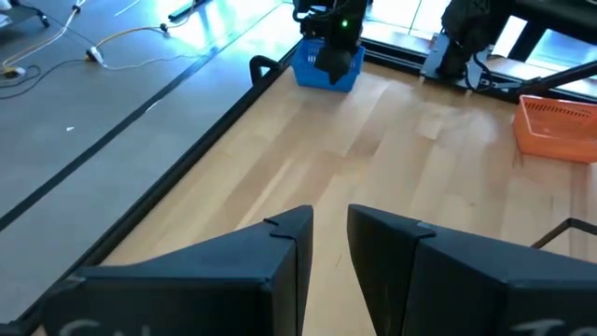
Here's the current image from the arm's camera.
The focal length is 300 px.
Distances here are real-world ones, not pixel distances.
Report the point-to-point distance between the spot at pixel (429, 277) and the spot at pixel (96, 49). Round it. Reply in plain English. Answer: Approximately 281 centimetres.
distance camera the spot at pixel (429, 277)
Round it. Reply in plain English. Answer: 6 centimetres from the camera.
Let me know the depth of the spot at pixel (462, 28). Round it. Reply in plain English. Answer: Maybe 59 centimetres.
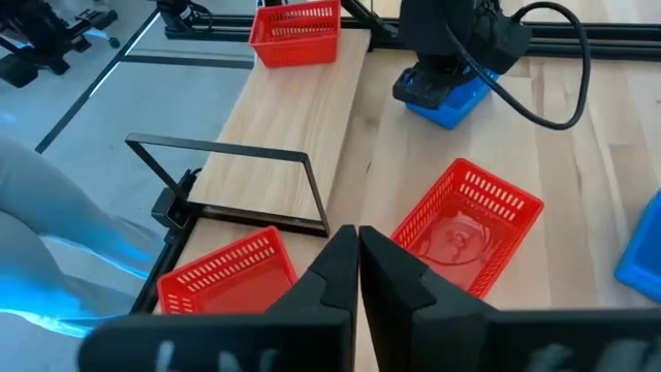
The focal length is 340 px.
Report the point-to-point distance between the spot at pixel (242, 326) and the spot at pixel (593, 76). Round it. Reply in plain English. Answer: Approximately 70 centimetres.
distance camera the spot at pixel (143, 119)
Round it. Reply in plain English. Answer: 200 centimetres from the camera.
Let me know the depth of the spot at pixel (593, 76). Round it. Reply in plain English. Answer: Maybe 54 centimetres.
